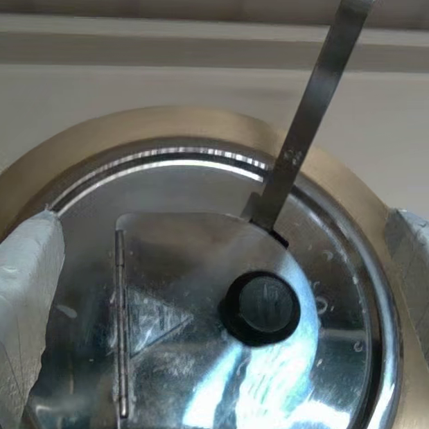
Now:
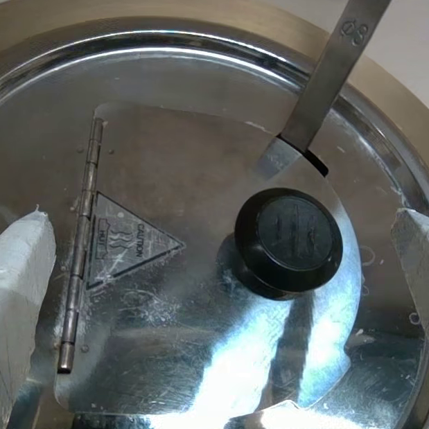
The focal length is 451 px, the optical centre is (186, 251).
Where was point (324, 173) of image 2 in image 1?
[285, 246]
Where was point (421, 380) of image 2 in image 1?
[362, 392]
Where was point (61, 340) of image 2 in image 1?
[119, 396]
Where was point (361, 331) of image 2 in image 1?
[320, 362]
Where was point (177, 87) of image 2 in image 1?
[173, 193]
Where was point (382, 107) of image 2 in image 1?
[326, 186]
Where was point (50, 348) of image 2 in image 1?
[112, 401]
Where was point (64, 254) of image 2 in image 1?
[111, 333]
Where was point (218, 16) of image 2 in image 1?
[197, 129]
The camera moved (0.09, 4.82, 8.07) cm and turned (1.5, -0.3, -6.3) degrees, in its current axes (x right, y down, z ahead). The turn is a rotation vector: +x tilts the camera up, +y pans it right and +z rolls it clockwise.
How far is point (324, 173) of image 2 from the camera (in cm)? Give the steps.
Match in image 1: (285, 246)
Lens distortion: small
Without the rotation = (285, 246) rotated by (-1.5, 0.3, 6.3) degrees = (287, 269)
Disparity in y = 269 - 173 = 96 px
Pixels from centre = 269 - 251 = 18 px
Depth = (focal length * move down - pixels from centre * move ahead) / disparity = (451 * 4.82 - 18 * 8.07) / 96 = (2173.82 - 145.26) / 96 = 2028.56 / 96 = 21.1 cm
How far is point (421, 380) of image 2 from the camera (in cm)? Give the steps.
Match in image 1: (362, 392)
Lens distortion: small
Without the rotation = (362, 392) rotated by (-1.5, 0.3, 6.3) degrees = (349, 424)
Disparity in x = 349 - 421 = -72 px
Pixels from centre = 349 - 186 = 163 px
Depth = (focal length * move right - pixels from centre * move ahead) / disparity = (451 * 0.09 - 163 * 8.07) / (-72) = (40.59 - 1315.41) / (-72) = -1274.82 / (-72) = 17.7 cm
